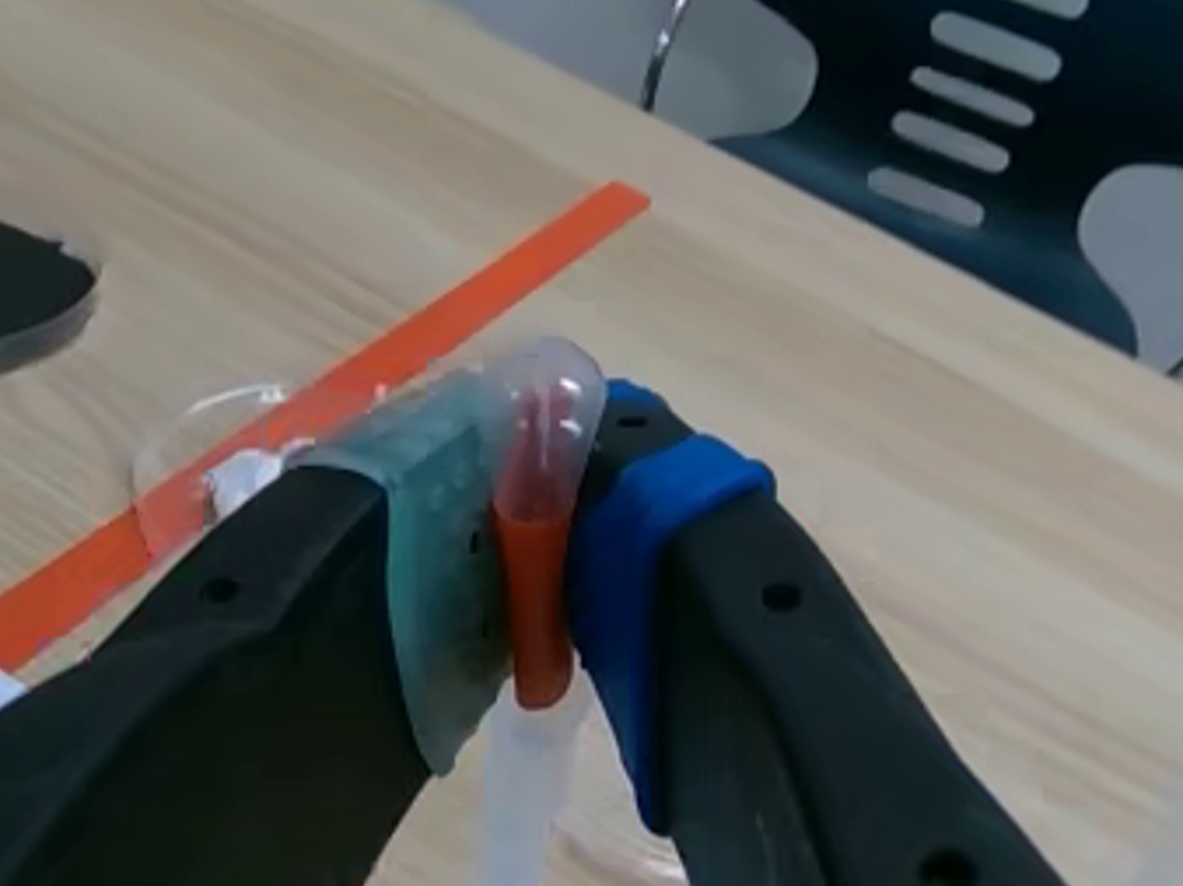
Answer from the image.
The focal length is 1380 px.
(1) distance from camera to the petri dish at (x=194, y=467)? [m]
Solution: Seen from the camera, the petri dish at (x=194, y=467) lies at a depth of 0.383 m.
